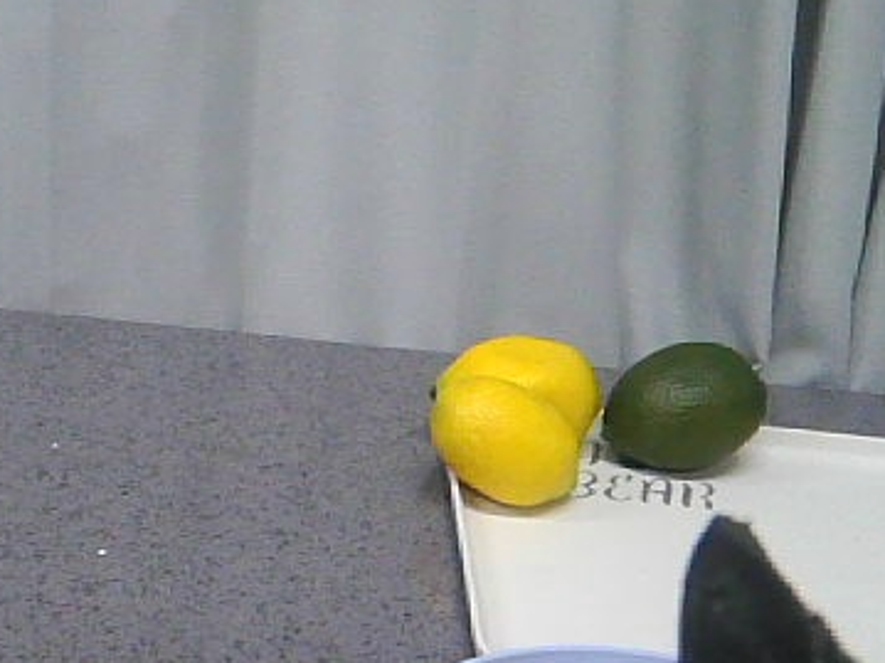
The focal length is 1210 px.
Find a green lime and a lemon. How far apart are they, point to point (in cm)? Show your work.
Green lime: pixel (689, 402), depth ≈ 62.2 cm
Lemon: pixel (511, 447), depth ≈ 57.2 cm
Offset across the image ≈ 10.1 cm
Depth offset = 62.2 − 57.2 = 5.0 cm
Straight-line distance = √(offset across the image² + depth offset²) = √(10.1² + 5.0²) = 11.3 cm
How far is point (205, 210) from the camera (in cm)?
75.4
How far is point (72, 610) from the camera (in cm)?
49.1
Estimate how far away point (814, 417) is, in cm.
75.6
